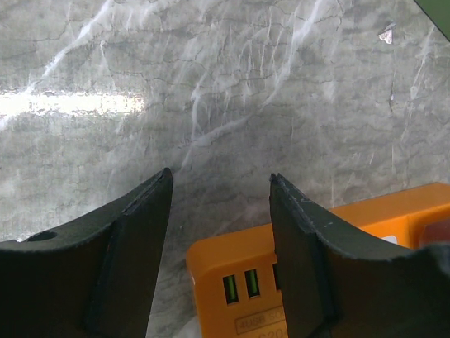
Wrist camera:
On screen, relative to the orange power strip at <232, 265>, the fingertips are higher.
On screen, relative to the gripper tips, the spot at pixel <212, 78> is higher.
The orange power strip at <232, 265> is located 38 mm from the end effector's fingertips.
